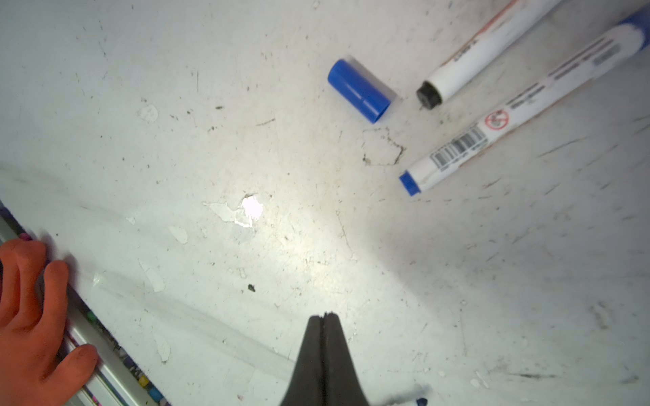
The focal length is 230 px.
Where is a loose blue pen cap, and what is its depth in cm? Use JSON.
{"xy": [359, 90], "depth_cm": 11.8}
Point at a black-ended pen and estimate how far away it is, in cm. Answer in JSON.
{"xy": [474, 60], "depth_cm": 10.3}
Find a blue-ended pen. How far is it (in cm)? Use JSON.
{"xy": [510, 115], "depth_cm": 10.1}
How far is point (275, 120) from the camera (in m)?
0.141
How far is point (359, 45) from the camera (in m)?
0.125
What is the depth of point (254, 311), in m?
0.163
